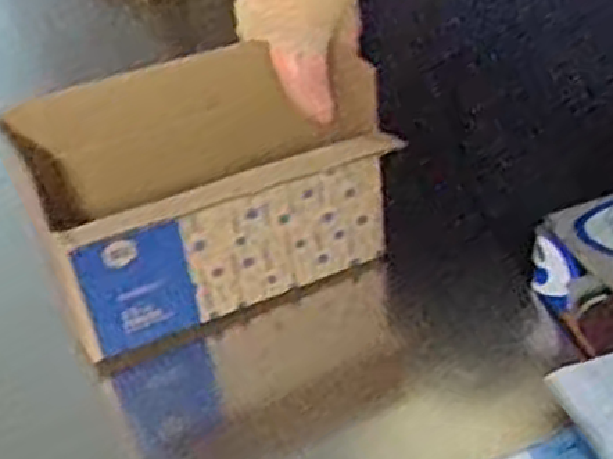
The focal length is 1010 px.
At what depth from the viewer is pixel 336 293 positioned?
2.697 feet

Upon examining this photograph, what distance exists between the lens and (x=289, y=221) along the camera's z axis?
2.472 ft

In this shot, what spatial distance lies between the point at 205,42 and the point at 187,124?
43.9 cm

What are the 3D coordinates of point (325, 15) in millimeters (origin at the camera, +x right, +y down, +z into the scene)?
(15, -156, 751)

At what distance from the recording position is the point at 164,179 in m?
0.782

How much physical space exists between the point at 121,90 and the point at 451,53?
243 millimetres

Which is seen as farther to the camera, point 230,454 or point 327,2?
point 230,454

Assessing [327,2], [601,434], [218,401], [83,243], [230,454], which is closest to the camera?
[601,434]

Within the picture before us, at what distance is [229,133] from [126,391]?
211 millimetres

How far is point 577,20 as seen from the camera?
29.05 inches

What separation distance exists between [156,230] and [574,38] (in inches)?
13.23

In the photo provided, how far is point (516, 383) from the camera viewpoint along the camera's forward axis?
0.858 meters

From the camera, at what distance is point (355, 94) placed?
747 millimetres

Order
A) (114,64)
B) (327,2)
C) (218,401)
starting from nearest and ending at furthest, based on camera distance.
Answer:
(327,2)
(218,401)
(114,64)

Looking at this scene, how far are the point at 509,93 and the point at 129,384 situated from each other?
361 millimetres

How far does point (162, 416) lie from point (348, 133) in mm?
269

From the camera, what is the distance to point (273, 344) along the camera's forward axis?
0.829 meters

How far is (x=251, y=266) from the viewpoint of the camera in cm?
76.2

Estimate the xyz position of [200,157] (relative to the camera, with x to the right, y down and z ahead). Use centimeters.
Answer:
(-8.0, -5.4, 78.4)

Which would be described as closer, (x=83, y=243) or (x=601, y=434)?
(x=601, y=434)

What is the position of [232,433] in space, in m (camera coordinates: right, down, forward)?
(-0.065, 0.181, 0.894)

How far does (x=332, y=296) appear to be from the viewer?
2.707ft

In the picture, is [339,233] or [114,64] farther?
[114,64]
